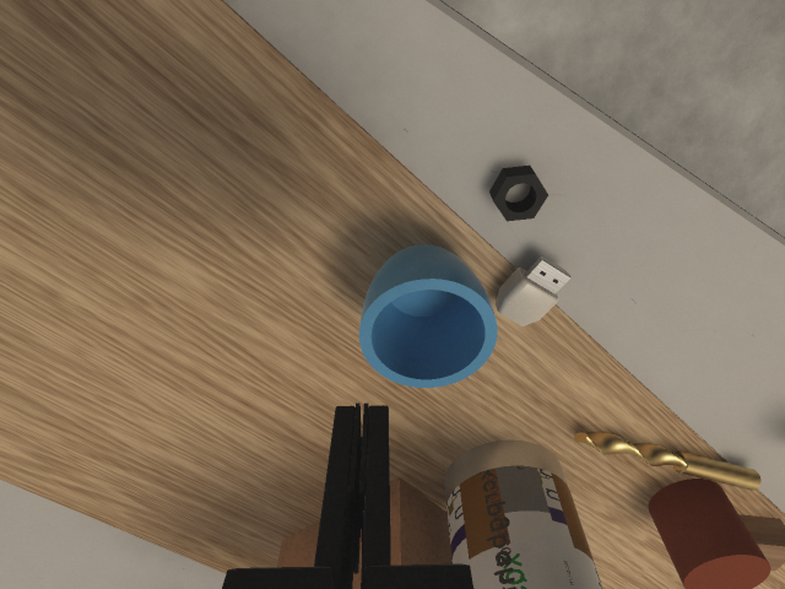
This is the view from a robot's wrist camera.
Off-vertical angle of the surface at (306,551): 0°
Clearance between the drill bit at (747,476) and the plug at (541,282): 2.9 inches
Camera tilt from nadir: 34°
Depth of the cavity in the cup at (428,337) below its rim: 1.2 inches
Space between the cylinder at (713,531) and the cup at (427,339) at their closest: 6.3 inches
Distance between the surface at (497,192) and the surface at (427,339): 2.4 inches
